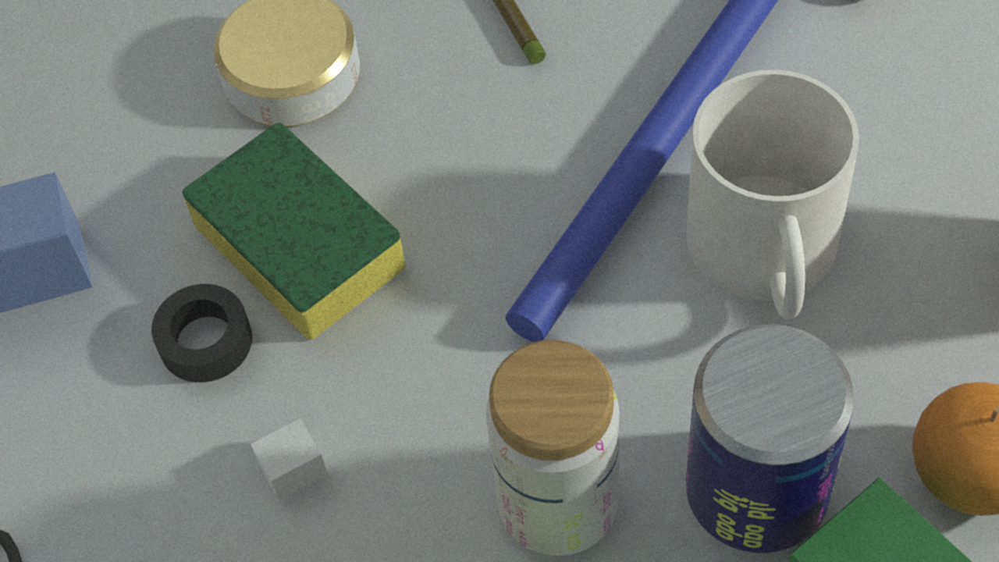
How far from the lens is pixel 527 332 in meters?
0.927

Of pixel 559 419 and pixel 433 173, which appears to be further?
pixel 433 173

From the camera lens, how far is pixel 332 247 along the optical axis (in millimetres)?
934

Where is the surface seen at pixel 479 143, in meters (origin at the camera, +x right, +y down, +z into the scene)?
(-0.012, -0.082, 1.011)

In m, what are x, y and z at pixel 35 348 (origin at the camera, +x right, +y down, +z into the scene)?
(-0.260, 0.038, 0.952)

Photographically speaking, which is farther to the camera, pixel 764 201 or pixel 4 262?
pixel 4 262

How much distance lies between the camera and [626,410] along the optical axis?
91.0cm

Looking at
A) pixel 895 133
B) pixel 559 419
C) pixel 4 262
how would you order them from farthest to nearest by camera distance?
1. pixel 895 133
2. pixel 4 262
3. pixel 559 419

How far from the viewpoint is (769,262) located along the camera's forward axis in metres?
0.909

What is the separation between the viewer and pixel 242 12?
1.031 meters

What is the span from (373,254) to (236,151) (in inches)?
4.31

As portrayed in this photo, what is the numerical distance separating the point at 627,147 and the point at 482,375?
16.1cm

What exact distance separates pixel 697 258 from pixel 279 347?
23.8 centimetres

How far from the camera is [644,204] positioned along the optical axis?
0.981m

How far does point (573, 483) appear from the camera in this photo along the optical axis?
79.3cm

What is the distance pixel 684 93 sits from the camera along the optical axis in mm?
991

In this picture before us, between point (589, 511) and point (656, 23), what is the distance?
0.358m
